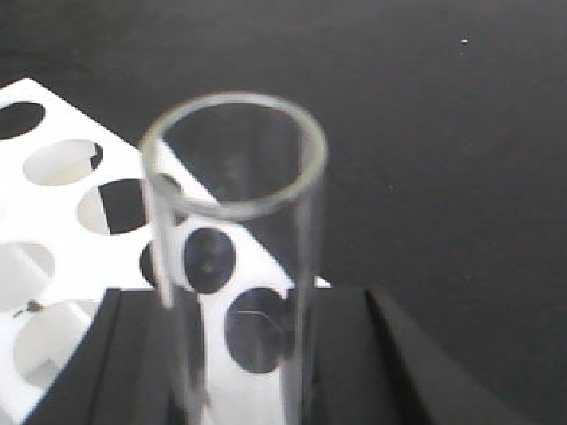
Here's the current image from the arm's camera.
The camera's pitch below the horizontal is 43°.
